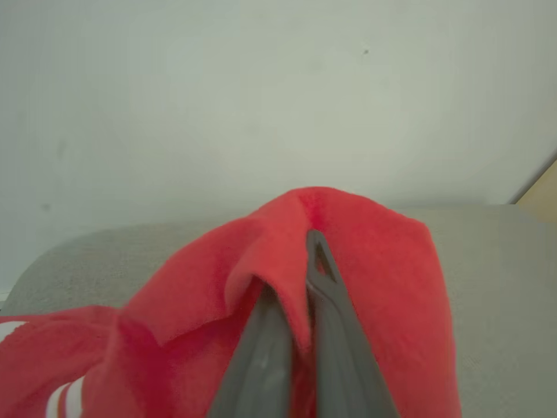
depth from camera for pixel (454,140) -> 505 mm.
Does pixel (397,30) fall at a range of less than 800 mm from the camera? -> Yes.
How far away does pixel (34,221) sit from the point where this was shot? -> 403 mm.
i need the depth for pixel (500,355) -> 236 mm.
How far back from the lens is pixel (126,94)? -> 339 mm.
